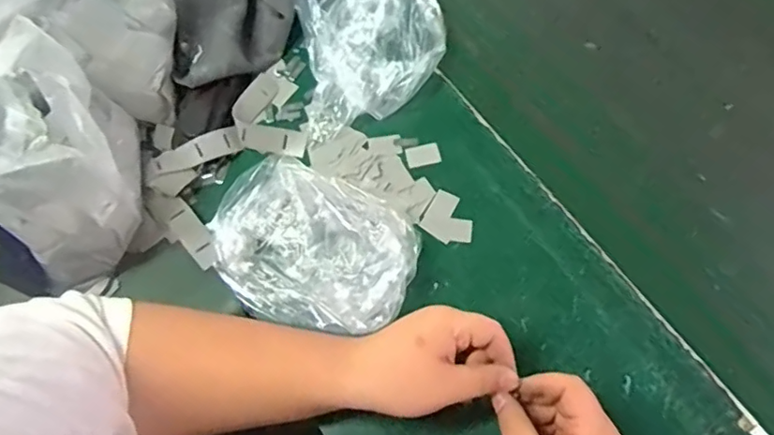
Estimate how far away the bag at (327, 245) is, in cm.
50.0
